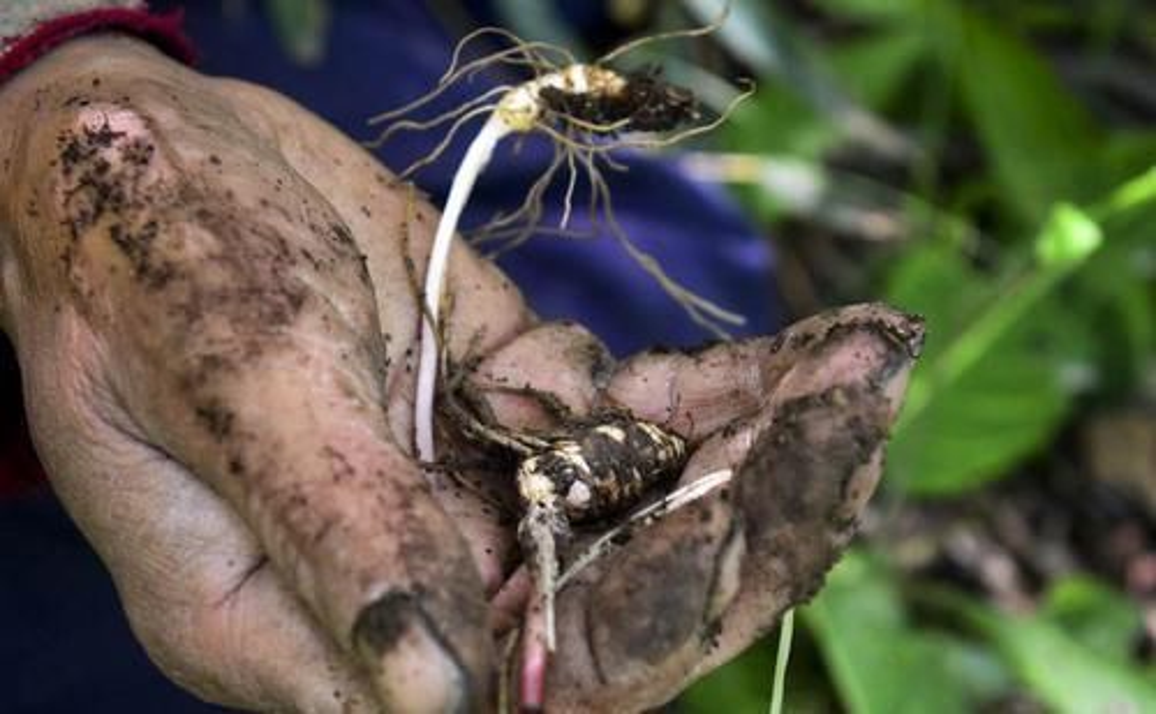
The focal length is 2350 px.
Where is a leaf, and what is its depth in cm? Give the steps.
Location: (988, 361)
Endpoints: (928, 493), (1060, 206)
Size in the image = sqrt((1060 - 928)^2 + (493 - 206)^2) = 316 px
Real size: about 7.1 cm
Distance from the camera = focal length * real size / size in the image = 2350 * 7.1 / 316 = 52.8 cm
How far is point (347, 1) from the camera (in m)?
0.529
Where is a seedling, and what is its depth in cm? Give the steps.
Location: (579, 146)
Endpoints: (417, 451), (722, 17)
Size in the image = sqrt((722 - 417)^2 + (451 - 17)^2) = 530 px
Real size: about 9.5 cm
Distance from the camera = focal length * real size / size in the image = 2350 * 9.5 / 530 = 42.1 cm
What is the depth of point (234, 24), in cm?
50.6
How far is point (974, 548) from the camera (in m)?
0.576
